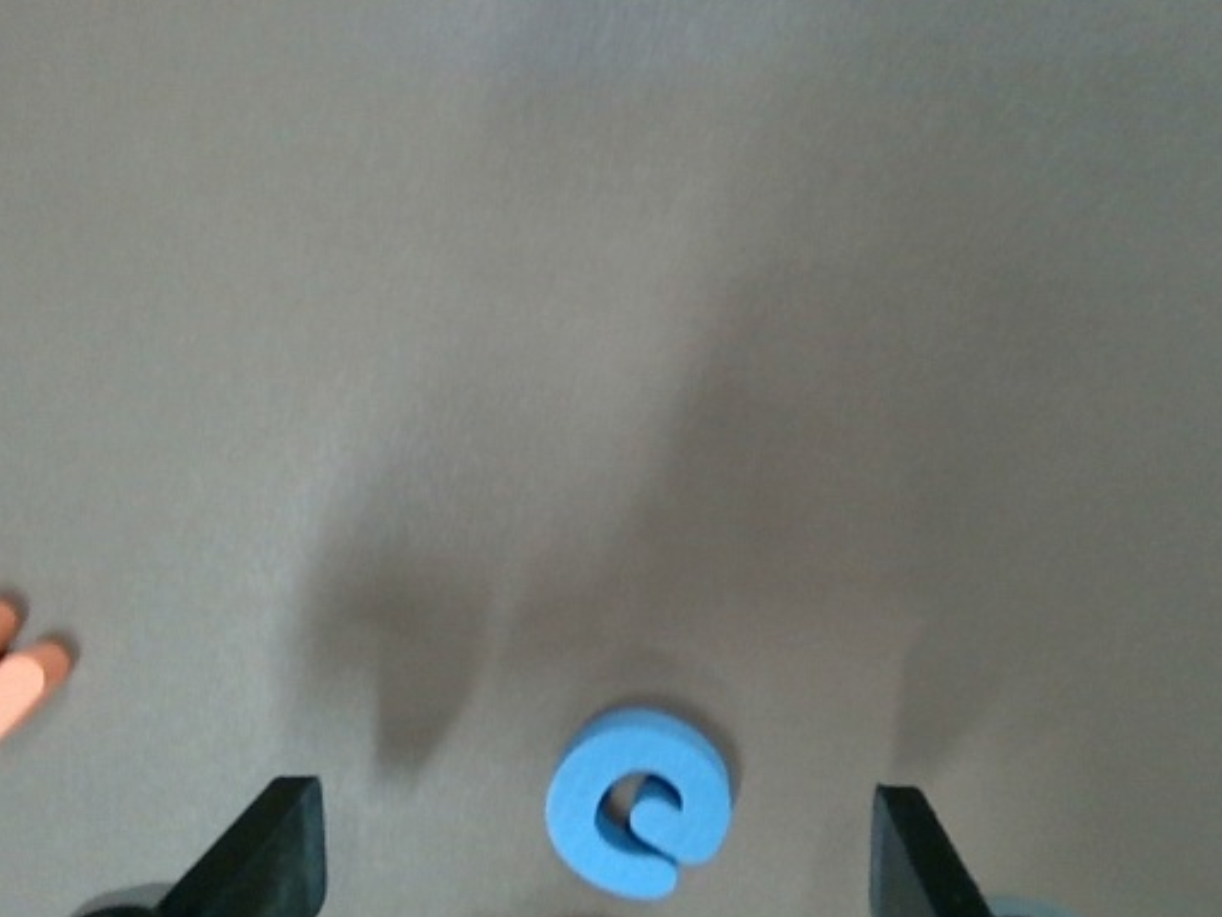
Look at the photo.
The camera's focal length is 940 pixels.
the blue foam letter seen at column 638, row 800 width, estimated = 3.3cm
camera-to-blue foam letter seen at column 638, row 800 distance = 16.3cm
